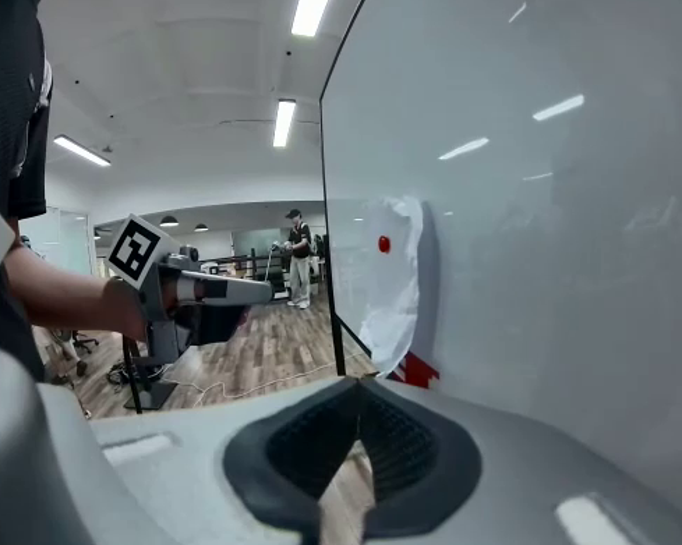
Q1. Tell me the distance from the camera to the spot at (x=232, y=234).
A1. 476.4 centimetres

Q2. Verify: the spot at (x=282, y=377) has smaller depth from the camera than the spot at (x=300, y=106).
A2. yes

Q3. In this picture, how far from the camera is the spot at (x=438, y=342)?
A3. 26.0 centimetres

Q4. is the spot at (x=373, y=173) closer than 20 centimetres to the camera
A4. no

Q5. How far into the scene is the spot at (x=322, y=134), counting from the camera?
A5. 75.6 centimetres

